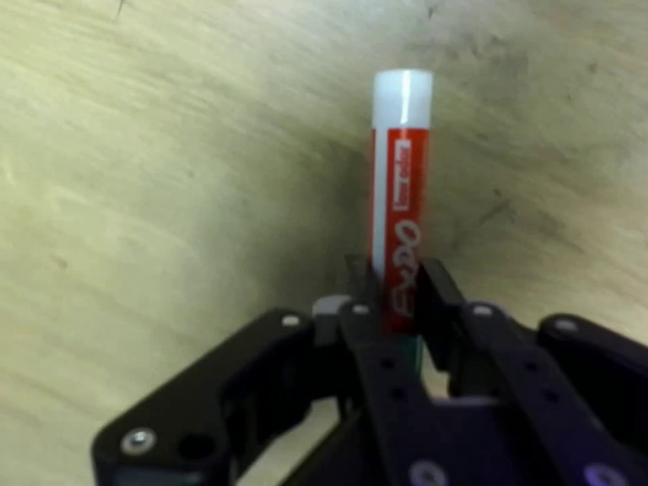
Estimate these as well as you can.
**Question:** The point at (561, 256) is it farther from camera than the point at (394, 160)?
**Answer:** yes

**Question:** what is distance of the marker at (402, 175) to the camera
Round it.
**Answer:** 15 cm

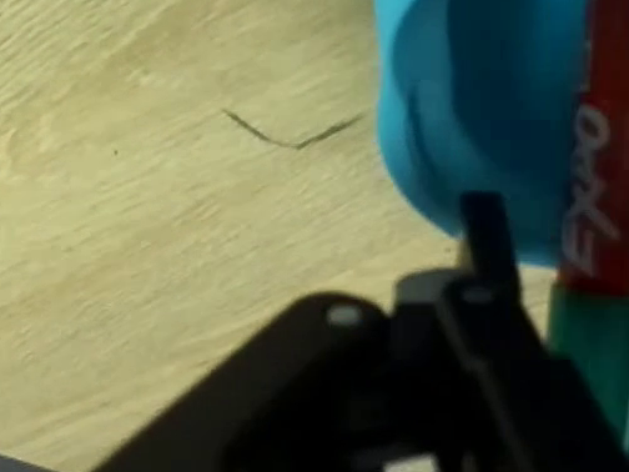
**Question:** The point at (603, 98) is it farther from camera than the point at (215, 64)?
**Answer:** no

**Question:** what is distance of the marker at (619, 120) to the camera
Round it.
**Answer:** 16 cm

